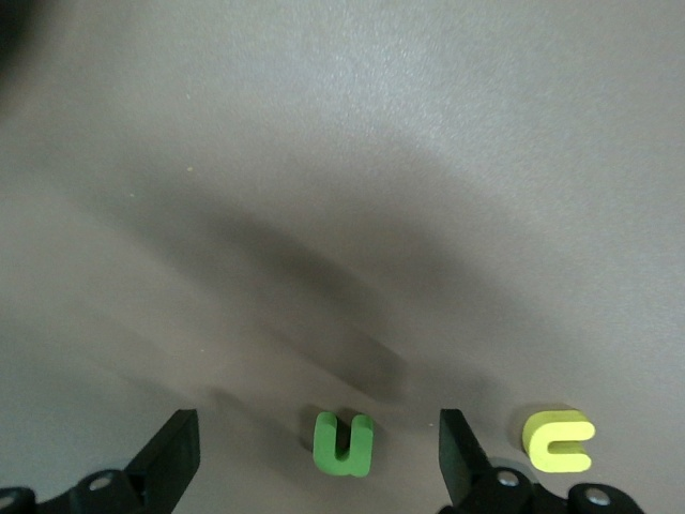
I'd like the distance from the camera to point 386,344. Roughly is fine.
Its depth is about 16 centimetres.
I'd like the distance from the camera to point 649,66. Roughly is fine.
Its depth is about 13 centimetres.
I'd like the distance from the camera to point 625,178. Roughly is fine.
Its depth is about 14 centimetres.
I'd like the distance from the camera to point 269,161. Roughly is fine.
Its depth is about 14 centimetres.
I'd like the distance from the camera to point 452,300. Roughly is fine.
Its depth is about 15 centimetres.
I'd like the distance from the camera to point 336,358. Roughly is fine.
Its depth is about 16 centimetres.
